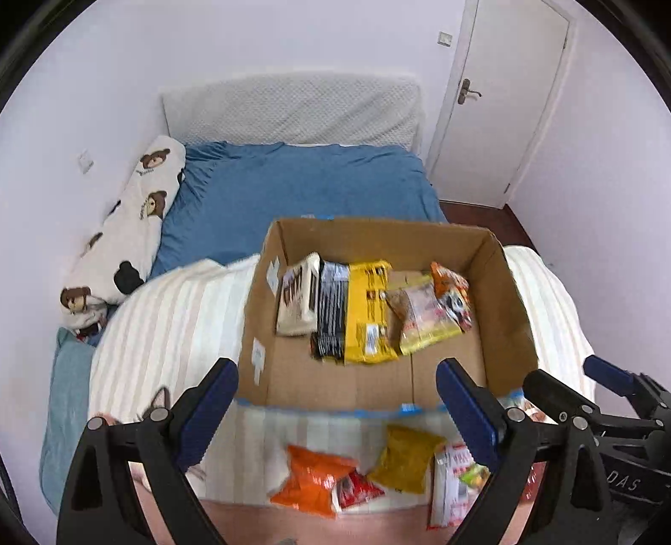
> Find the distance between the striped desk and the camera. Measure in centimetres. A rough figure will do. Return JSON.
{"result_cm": null}
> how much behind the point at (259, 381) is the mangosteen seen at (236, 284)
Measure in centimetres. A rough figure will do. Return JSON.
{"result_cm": null}
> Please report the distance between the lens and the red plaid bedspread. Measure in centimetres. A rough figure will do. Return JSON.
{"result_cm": null}
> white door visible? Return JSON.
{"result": true}
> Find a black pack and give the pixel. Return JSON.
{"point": [332, 312]}
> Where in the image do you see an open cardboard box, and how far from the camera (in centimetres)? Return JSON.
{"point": [508, 303], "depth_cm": 29}
